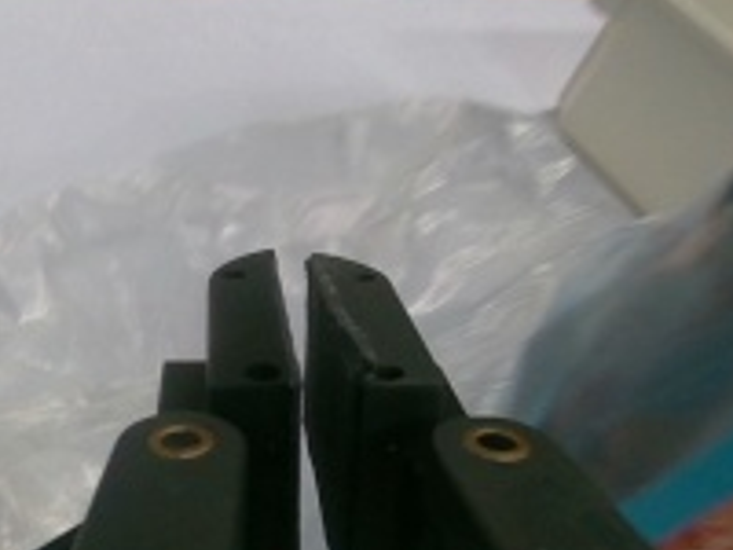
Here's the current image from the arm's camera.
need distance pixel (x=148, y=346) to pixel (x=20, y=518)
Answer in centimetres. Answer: Approximately 6.3 cm
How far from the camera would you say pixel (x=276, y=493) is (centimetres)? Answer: Approximately 8.5 cm
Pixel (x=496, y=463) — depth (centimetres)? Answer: Approximately 7.5 cm
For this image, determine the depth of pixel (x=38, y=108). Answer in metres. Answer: Approximately 0.260 m
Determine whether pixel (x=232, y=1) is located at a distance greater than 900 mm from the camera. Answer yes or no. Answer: No
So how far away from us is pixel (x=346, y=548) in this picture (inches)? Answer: Approximately 3.4 in
